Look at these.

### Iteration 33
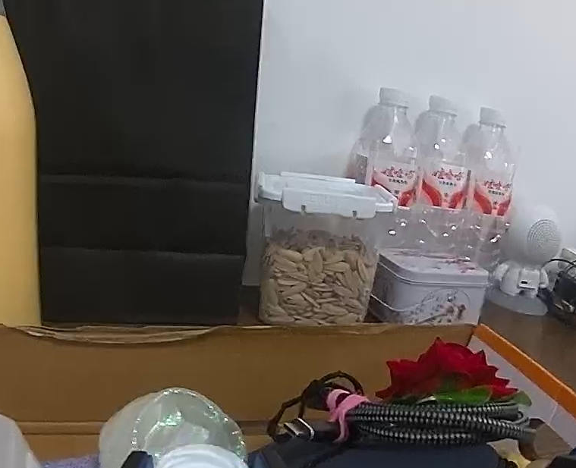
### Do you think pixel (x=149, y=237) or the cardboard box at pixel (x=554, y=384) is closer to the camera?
Going with the cardboard box at pixel (x=554, y=384).

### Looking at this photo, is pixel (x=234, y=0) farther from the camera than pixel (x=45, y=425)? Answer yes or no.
Yes


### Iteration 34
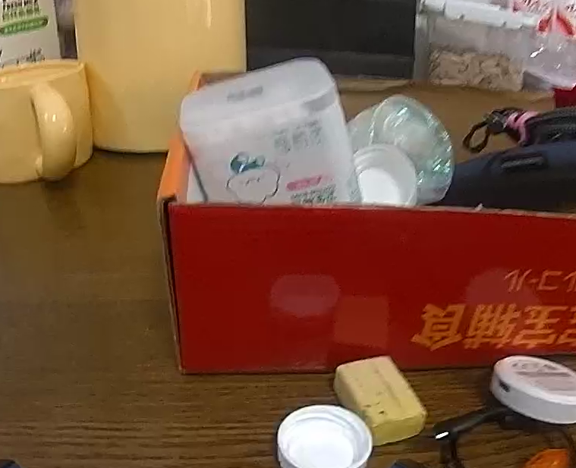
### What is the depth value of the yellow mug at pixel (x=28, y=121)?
14.3 inches from the camera.

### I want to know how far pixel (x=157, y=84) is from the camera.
16.3 inches.

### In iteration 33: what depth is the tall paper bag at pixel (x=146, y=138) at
That's 18.0 inches.

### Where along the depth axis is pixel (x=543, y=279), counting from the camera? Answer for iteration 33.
It's 26.5 inches away.

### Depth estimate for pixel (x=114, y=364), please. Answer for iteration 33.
11.8 inches.

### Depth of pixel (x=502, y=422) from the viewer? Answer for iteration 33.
Somewhere near 7.9 inches.

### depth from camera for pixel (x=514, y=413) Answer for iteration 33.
8.6 inches or so.

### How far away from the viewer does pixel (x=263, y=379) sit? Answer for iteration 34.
The camera is 8.2 inches from pixel (x=263, y=379).

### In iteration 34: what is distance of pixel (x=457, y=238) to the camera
7.2 inches or so.

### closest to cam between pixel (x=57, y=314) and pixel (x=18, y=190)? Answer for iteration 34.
It's pixel (x=57, y=314).

